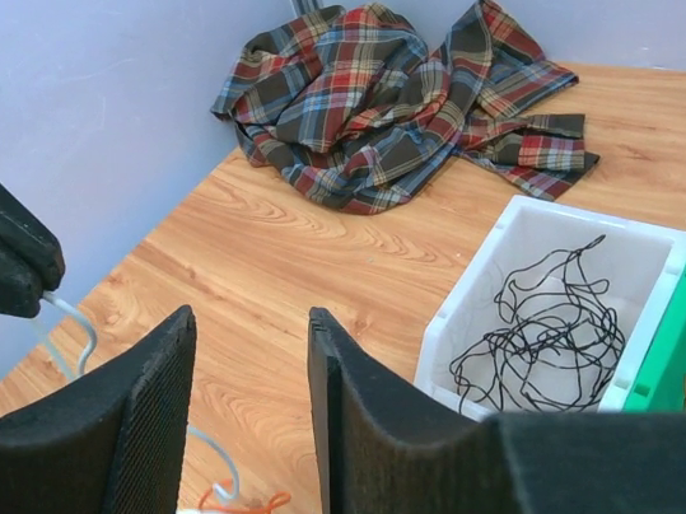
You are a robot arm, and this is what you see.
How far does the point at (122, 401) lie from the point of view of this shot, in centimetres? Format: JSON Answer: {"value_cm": 8.0}
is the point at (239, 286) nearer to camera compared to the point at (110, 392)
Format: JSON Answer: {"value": false}
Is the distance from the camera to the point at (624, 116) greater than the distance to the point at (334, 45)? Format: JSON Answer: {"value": false}
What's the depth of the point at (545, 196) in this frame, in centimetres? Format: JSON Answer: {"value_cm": 53.6}
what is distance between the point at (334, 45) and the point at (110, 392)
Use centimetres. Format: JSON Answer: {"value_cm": 66.4}
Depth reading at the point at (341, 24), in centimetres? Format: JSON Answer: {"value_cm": 69.3}
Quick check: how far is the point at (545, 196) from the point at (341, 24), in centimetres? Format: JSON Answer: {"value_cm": 34.2}
